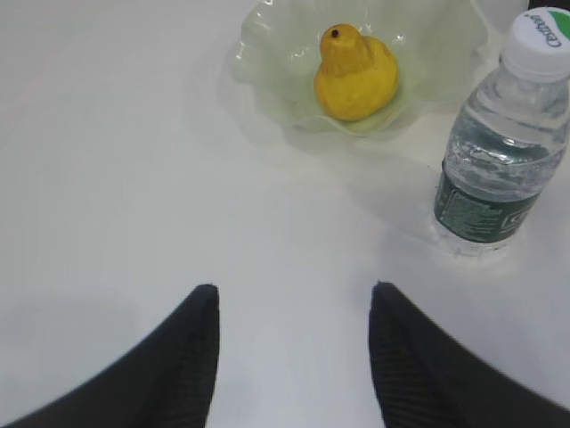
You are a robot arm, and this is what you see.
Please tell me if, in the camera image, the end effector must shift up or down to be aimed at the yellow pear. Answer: up
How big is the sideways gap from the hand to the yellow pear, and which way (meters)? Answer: 0.054 right
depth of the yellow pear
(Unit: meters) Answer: 0.360
